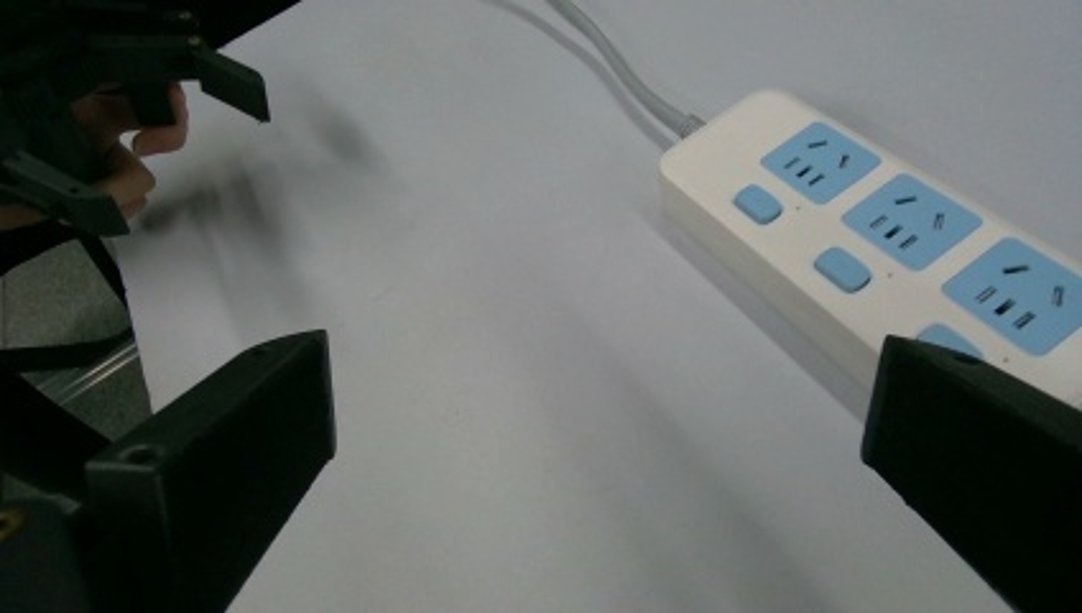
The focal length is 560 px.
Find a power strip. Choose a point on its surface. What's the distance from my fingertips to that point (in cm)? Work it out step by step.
Where the fingertips would meet: at (584, 338), depth: about 11.2 cm
Power strip: at (876, 259), depth: about 19.9 cm
Forward = object depth - fingertip depth = 19.9 - 11.2 = 8.7 cm
Right of the fingertips: about 11.2 cm
Down from the fingertips: about -2.3 cm
Total distance = sqrt(forward^2 + right^2 + down^2) = sqrt(8.7^2 + 11.2^2 + (-2.3)^2) = 14.4 cm
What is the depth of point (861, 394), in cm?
20.4
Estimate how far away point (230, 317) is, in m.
0.306
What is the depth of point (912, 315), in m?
0.186
